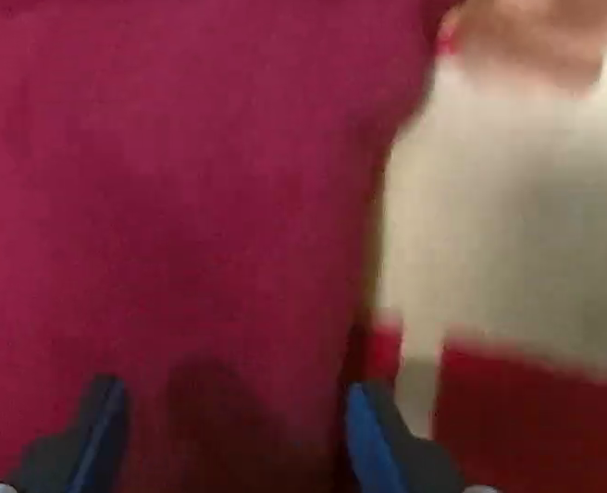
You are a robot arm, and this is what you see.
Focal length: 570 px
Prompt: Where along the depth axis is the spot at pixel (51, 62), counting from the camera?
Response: Approximately 23.2 cm

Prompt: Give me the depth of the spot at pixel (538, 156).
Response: Approximately 15.8 cm

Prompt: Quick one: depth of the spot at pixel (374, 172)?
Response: Approximately 16.6 cm

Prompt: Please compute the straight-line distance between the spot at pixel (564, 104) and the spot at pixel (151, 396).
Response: Approximately 15.6 cm

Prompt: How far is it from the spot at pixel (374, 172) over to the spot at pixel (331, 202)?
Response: Approximately 1.6 cm

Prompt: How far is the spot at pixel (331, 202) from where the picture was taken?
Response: Approximately 16.2 cm

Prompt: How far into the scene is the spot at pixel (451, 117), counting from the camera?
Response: Approximately 16.8 cm

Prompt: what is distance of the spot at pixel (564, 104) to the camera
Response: Approximately 16.2 cm

